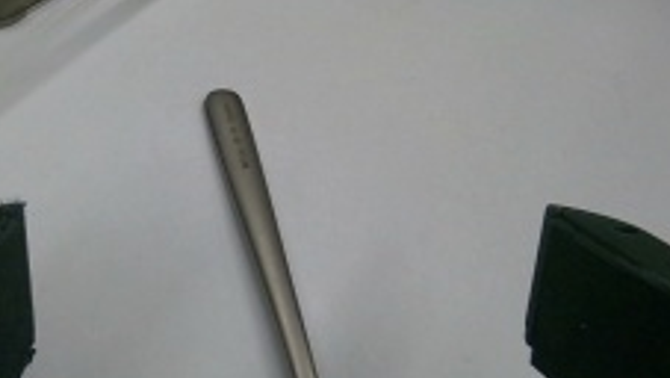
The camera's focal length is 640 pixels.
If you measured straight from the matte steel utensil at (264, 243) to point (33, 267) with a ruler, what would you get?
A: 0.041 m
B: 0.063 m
B
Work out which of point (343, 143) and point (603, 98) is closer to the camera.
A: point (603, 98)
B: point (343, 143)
B
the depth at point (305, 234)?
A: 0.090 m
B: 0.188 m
B
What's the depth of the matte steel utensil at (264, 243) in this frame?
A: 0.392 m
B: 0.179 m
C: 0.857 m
B
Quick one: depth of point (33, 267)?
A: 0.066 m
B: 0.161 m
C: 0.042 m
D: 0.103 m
B
